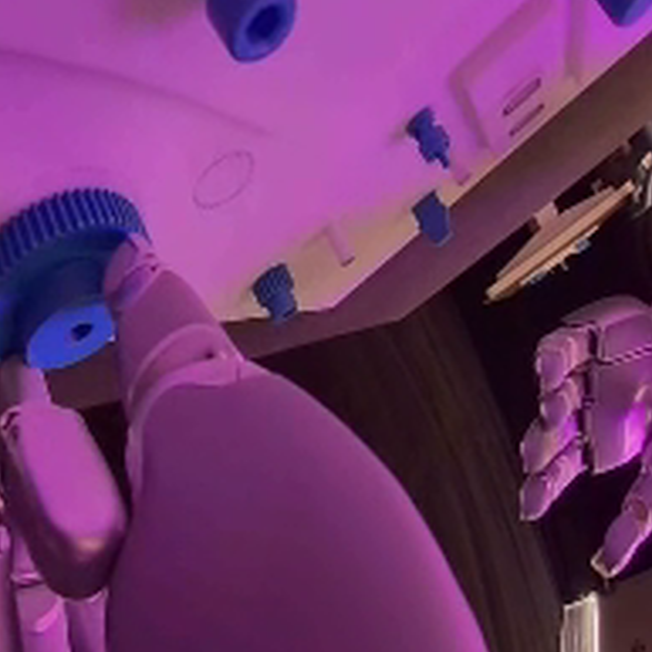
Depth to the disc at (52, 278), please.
The depth is 0.105 meters.
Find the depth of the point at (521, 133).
Approximately 0.284 meters.
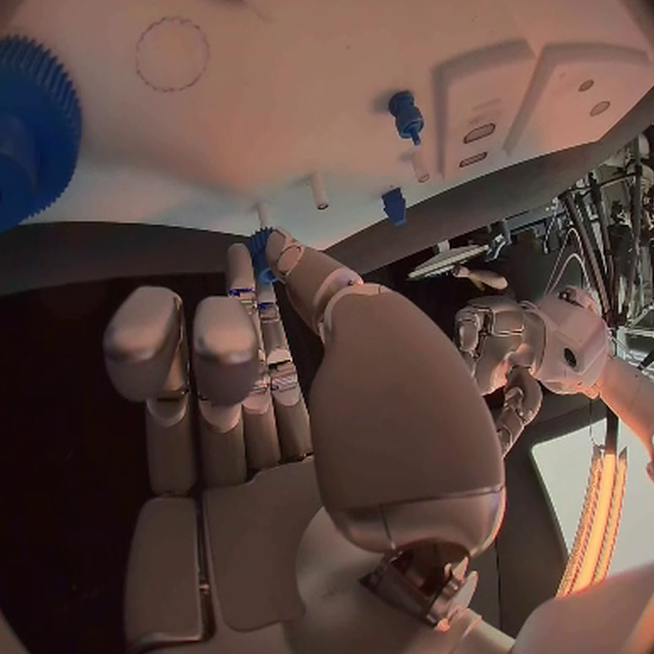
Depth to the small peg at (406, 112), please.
The depth is 0.087 meters.
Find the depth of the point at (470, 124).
Approximately 0.103 meters.
